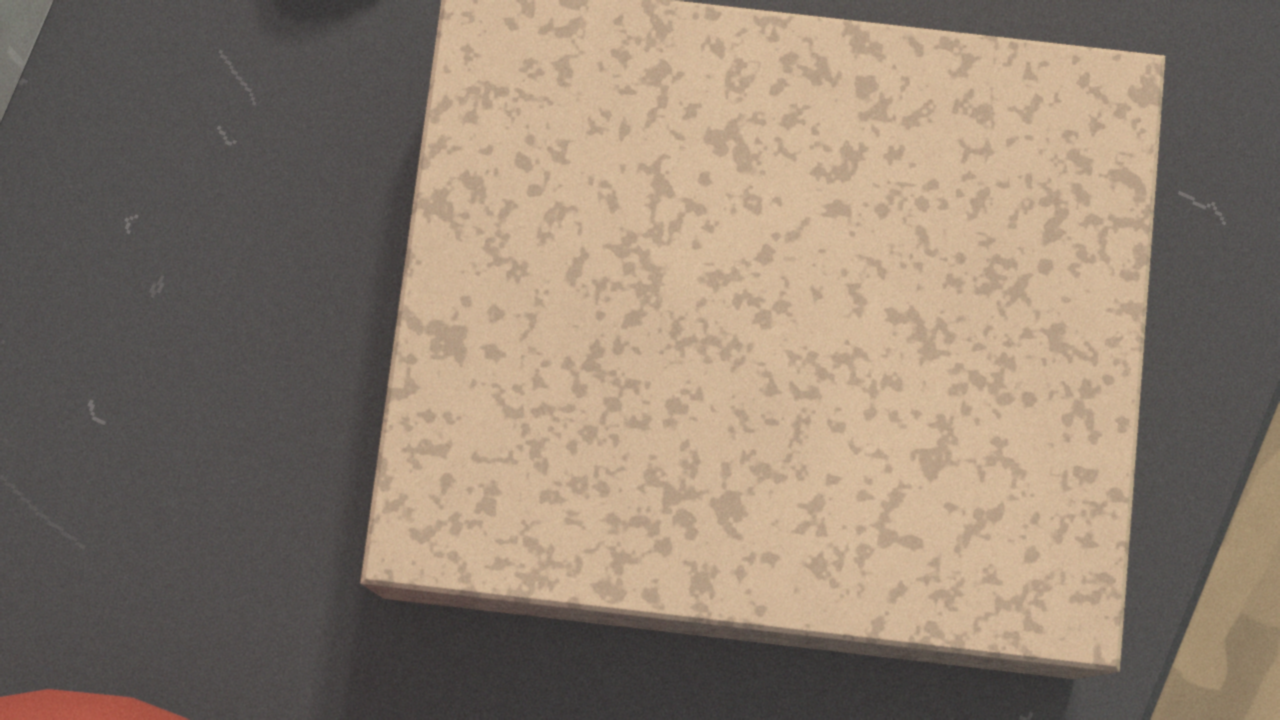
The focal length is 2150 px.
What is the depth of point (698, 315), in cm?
35.5
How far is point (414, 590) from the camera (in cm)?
34.9
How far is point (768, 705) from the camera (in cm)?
37.9
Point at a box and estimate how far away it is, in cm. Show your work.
Position in the image: (773, 332)
Opposite edges: (402, 286), (1141, 370)
Size in pixels = √((1141 − 402)² + (370 − 286)²) = 744 px
True size ≈ 12.3 cm
Distance = focal length × true size ÷ size in pixels = 2150 × 12.3 ÷ 744 = 35.5 cm
